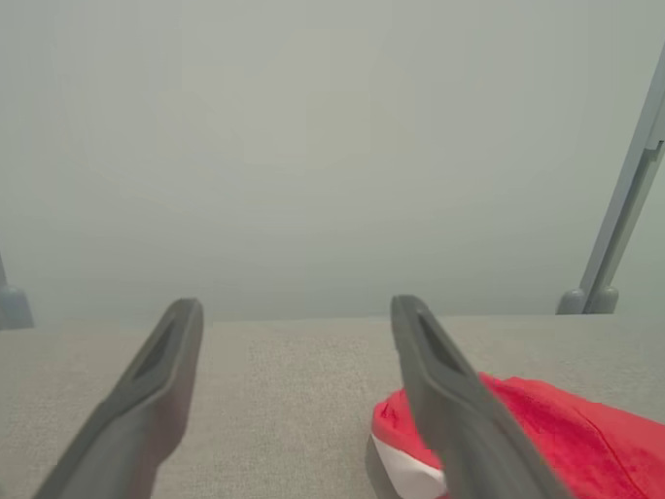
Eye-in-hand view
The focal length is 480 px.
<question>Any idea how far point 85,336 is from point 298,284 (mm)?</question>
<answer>approximately 400 millimetres</answer>
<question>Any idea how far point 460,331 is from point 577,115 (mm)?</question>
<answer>approximately 451 millimetres</answer>
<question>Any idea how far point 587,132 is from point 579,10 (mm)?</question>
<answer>approximately 175 millimetres</answer>
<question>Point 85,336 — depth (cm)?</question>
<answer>approximately 43.4 centimetres</answer>
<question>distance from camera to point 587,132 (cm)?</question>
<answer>approximately 75.2 centimetres</answer>
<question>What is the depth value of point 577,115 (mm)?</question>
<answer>approximately 737 millimetres</answer>
